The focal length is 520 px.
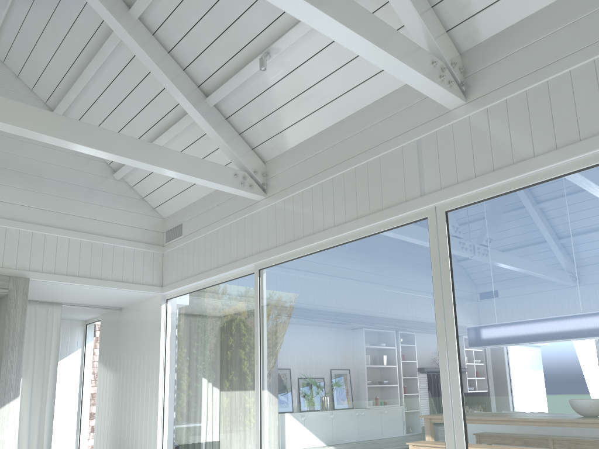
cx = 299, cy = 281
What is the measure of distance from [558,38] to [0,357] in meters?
5.83

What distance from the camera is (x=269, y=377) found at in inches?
197

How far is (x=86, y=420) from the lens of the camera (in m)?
8.94

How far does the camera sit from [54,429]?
338 inches

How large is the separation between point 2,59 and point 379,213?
498 cm

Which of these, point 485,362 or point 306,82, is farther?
point 306,82

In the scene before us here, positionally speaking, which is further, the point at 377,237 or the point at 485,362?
the point at 377,237

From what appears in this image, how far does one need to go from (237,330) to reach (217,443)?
1251 millimetres

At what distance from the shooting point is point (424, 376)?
3682 mm

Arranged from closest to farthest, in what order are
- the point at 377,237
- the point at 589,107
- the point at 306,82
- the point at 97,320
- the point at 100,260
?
1. the point at 589,107
2. the point at 377,237
3. the point at 306,82
4. the point at 100,260
5. the point at 97,320

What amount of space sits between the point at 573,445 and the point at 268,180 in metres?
3.65

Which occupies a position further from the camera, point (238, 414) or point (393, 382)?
point (238, 414)

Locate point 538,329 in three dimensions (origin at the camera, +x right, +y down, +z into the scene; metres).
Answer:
(1.44, 0.29, 3.11)

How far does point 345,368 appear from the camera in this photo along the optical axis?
4.27m

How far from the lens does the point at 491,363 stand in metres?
3.31

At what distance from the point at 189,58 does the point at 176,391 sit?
12.6 ft

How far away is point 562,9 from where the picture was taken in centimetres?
320

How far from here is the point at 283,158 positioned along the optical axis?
5.20 m

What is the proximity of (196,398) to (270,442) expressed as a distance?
59.4 inches

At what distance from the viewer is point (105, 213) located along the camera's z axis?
21.6 ft

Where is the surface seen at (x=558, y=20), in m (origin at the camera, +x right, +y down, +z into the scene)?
(1.61, -1.62, 3.21)

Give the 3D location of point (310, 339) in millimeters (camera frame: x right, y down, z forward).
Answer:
(102, 524, 4629)

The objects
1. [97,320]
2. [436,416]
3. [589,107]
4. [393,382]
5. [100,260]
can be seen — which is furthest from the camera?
[97,320]
